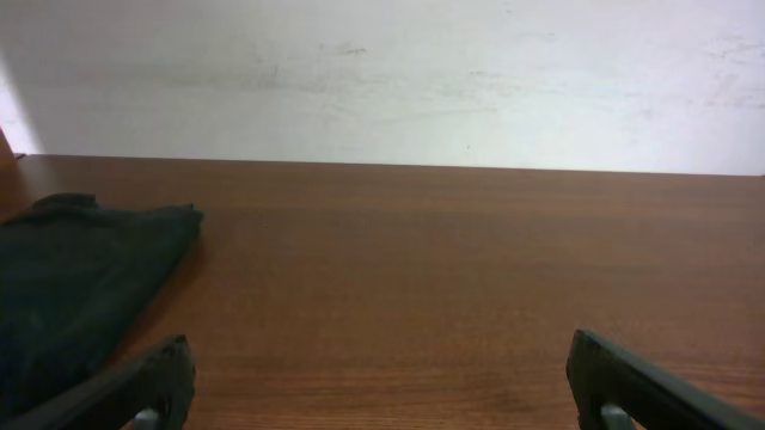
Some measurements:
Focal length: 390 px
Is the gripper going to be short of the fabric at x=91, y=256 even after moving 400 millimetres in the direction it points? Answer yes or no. no
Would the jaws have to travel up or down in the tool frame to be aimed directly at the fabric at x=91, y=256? down
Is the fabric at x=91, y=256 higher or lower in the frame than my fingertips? higher
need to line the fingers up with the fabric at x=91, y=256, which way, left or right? left
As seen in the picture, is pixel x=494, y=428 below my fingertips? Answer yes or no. yes
